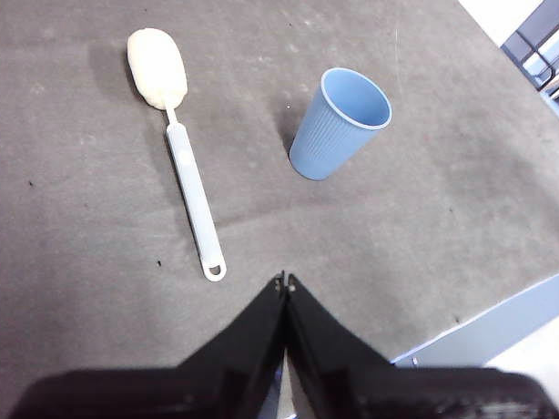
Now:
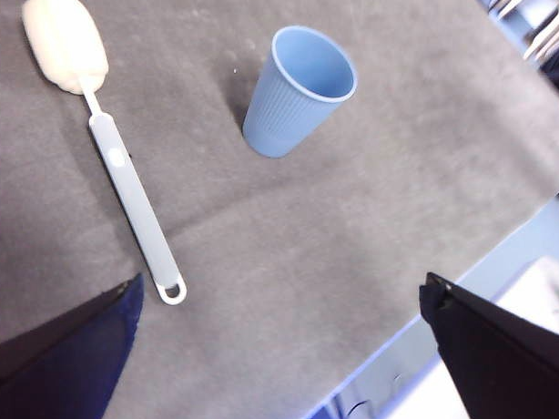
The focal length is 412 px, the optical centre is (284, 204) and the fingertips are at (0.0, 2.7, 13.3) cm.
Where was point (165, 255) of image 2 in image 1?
[213, 239]
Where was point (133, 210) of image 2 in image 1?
[191, 201]
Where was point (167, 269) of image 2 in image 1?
[213, 252]
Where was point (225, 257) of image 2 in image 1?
[261, 252]
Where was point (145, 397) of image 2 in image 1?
[179, 349]
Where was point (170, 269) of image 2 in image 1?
[215, 252]
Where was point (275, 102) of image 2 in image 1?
[319, 126]
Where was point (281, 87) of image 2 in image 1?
[326, 113]
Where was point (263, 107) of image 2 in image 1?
[309, 131]
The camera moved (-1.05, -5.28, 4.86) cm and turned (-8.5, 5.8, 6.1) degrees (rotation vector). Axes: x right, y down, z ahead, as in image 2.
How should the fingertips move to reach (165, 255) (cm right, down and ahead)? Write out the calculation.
Match in image 1: (213, 239)
Lens distortion: small
Corrected for the turn = (213, 239) rotated by (8.5, -5.8, -6.1) degrees = (170, 188)
Shift in y = 188 - 255 = -67 px
Pixels from centre = 188 - 204 = -16 px
Depth = (focal length * move down - pixels from centre * move ahead) / shift = (412 * (-5.28) - (-16) * 4.86) / (-67) = (-2175.36 - (-77.76)) / (-67) = -2097.6 / (-67) = 31.3 cm
Right of the camera = (x - centre x) * depth / focal length = (165 - 284) * 31.3 / 412 = -9.0 cm
Down from the camera = (y - centre y) * depth / focal length = (255 - 204) * 31.3 / 412 = 3.9 cm
From the fingertips = (right, down, depth) - fingertips = (-9.0, 3.9, 31.3) - (0.0, 2.7, 13.3) = (-9.0, 1.2, 18.0) cm
Between the fingers? no
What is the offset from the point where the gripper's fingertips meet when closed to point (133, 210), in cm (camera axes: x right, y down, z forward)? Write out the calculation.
Match in image 1: (191, 201)
Lens distortion: small
Corrected for the turn = (191, 201) rotated by (8.5, -5.8, -6.1) degrees = (142, 151)
Shift in y = 151 - 210 = -59 px
Pixels from centre = 151 - 204 = -53 px
Depth = (focal length * move down - pixels from centre * move ahead) / shift = (412 * (-5.28) - (-53) * 4.86) / (-59) = (-2175.36 - (-257.58)) / (-59) = -1917.78 / (-59) = 32.5 cm
Right of the camera = (x - centre x) * depth / focal length = (133 - 284) * 32.5 / 412 = -11.9 cm
Down from the camera = (y - centre y) * depth / focal length = (210 - 204) * 32.5 / 412 = 0.5 cm
From the fingertips = (right, down, depth) - fingertips = (-11.9, 0.5, 32.5) - (0.0, 2.7, 13.3) = (-11.9, -2.2, 19.2) cm
Between the fingers? no
